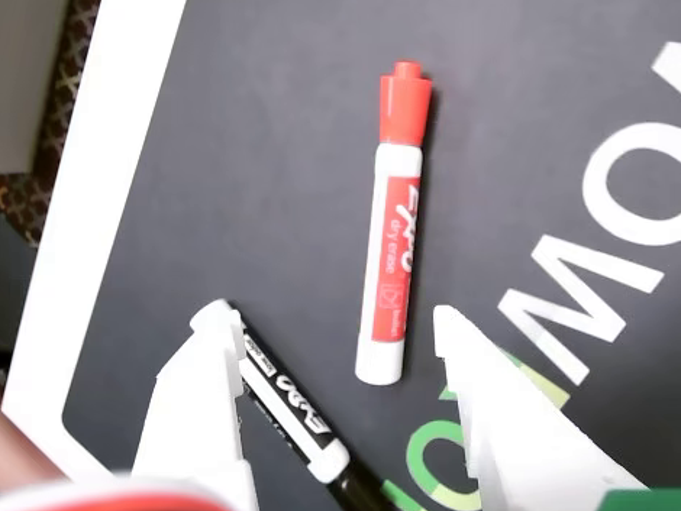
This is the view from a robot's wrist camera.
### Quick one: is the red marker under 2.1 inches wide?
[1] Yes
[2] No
1

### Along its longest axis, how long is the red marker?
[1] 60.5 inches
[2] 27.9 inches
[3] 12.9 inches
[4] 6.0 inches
4

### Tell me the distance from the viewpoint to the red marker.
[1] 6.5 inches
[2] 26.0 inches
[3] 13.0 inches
1

